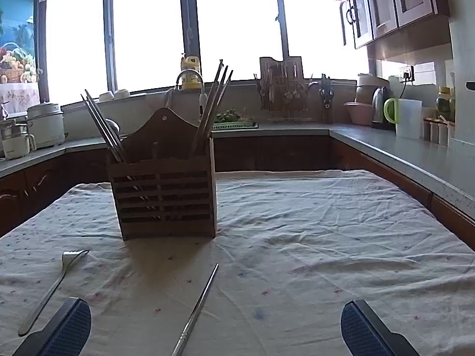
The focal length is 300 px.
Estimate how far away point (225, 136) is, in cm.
141.5
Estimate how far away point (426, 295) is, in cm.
24.2
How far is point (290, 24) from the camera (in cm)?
179.5
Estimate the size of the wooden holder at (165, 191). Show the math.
Physical size: about 19.3 cm
Edges: (159, 109), (163, 236)
Size in the image = sqrt((163 - 159)^2 + (236 - 109)^2) = 127 px
